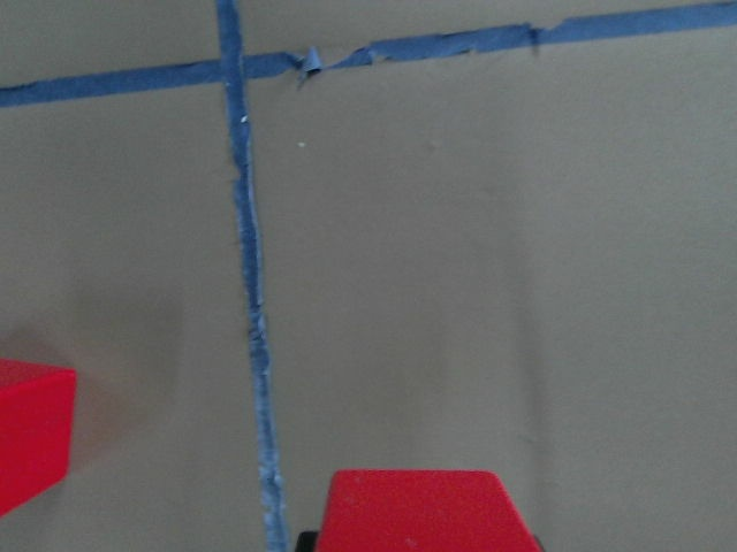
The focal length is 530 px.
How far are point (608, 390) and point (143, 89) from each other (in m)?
0.235

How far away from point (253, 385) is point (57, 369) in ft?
0.277

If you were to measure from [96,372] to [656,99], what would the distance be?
26.3cm

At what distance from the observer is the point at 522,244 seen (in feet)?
0.725

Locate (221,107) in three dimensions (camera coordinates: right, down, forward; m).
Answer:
(-0.064, -0.072, 0.229)

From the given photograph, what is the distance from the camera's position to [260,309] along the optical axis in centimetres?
22.7

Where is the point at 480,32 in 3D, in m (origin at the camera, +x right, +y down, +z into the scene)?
(0.046, -0.101, 0.222)

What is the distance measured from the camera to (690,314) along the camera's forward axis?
0.217 meters

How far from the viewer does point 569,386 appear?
0.720 ft

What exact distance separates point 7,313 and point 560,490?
9.85 inches

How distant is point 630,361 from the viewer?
0.715 ft

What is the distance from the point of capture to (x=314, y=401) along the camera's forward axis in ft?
0.741

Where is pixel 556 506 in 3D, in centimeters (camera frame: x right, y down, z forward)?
(7.7, 9.6, 22.0)

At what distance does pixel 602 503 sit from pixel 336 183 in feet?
0.566

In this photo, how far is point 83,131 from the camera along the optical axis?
233 mm

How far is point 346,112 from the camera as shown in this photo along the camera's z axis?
22.5 centimetres

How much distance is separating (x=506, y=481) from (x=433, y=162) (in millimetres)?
136

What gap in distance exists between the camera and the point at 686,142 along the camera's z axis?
0.710ft
